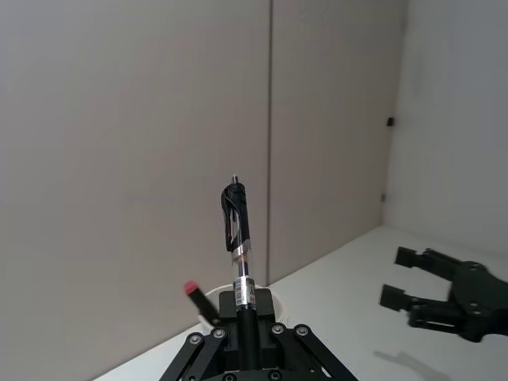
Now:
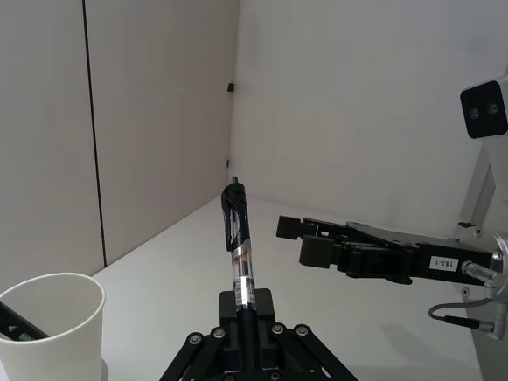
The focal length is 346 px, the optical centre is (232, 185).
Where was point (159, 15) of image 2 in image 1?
[327, 62]
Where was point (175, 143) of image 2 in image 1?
[333, 177]
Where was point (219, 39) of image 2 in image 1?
[379, 77]
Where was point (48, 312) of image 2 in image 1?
hidden
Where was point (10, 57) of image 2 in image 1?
[217, 109]
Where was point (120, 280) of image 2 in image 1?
[280, 299]
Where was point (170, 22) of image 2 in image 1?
[336, 67]
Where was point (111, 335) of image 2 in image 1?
hidden
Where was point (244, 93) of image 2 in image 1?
[403, 126]
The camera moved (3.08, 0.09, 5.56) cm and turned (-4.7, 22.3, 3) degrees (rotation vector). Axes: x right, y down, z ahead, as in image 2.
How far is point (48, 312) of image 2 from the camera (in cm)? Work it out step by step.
In image 1: hidden, so can't triangulate
Depth ≈ 32.0 cm
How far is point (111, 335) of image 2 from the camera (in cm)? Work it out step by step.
In image 1: hidden, so can't triangulate
Depth ≈ 40.7 cm
